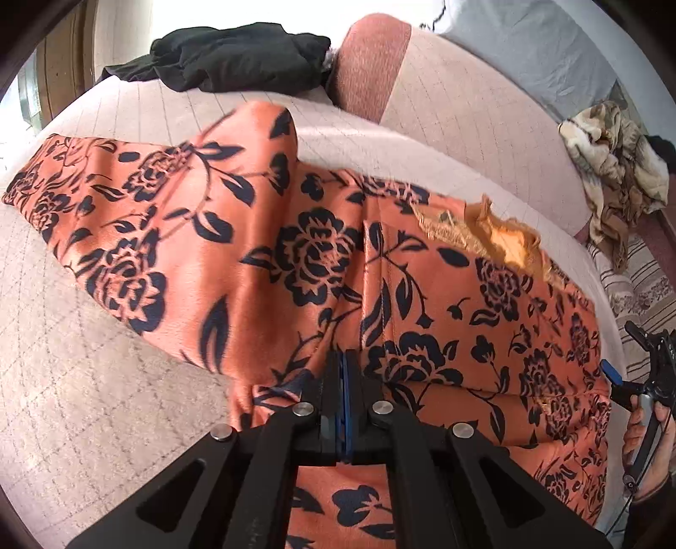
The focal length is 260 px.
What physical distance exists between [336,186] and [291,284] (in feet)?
0.34

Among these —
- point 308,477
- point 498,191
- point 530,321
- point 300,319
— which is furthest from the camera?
point 498,191

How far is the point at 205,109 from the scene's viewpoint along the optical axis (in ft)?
0.74

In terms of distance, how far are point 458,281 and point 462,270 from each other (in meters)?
0.01

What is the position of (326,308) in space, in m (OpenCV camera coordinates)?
(-0.006, 0.010, 0.144)

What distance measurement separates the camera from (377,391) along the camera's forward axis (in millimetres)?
90

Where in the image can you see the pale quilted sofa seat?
[85,380]

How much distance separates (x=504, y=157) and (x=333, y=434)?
0.54m

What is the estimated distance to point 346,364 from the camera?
10.5 centimetres

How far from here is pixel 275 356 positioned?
115mm

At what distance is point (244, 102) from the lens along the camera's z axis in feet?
0.82

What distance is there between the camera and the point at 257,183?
126mm

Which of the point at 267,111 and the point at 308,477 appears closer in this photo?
the point at 308,477

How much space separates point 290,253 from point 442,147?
0.40 metres

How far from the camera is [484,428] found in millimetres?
146

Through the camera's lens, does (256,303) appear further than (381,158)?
No

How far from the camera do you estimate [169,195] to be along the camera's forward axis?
12.8cm

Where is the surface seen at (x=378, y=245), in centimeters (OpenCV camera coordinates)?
(3.0, -3.3, 18.4)
